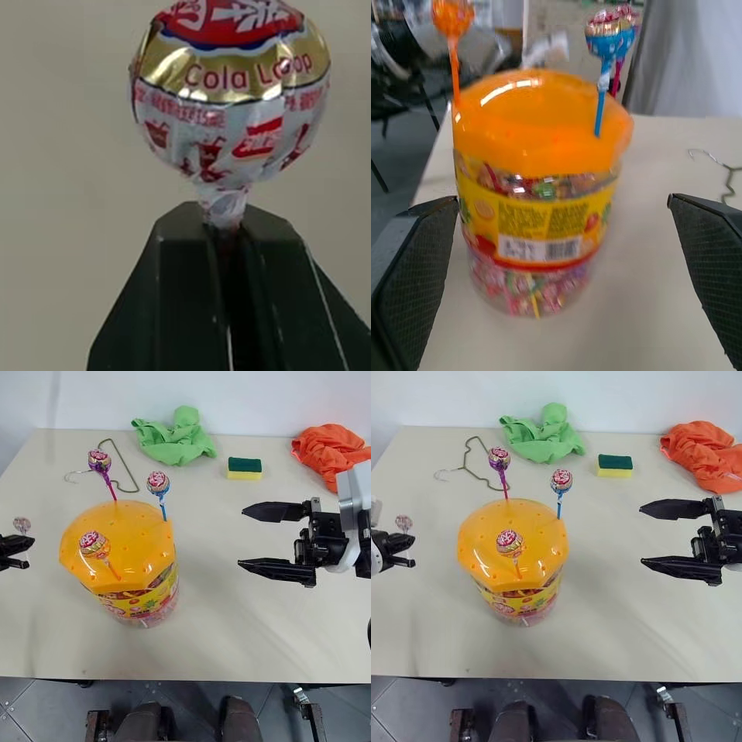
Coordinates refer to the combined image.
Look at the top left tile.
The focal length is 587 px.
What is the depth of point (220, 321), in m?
0.067
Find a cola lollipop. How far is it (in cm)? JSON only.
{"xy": [229, 83], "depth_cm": 7.5}
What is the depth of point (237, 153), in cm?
7.9
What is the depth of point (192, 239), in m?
0.080
